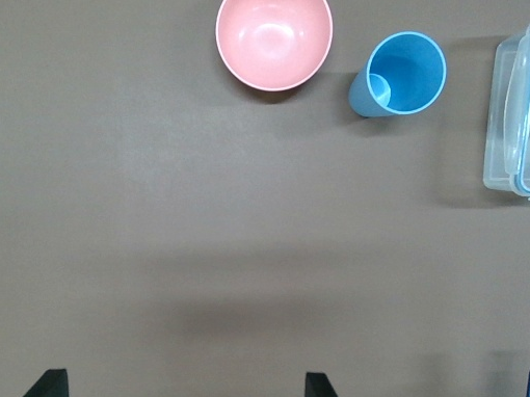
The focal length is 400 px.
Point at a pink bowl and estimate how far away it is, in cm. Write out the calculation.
Pixel: (272, 25)
Opposite edges: (216, 37), (332, 37)
Apparent size = 332 − 216 = 116 px
True size ≈ 13.6 cm
Distance from the camera = focal length × true size / apparent size = 400 × 13.6 / 116 = 46.9 cm
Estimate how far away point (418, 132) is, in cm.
52.4
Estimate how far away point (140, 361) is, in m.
0.569
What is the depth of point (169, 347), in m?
0.565
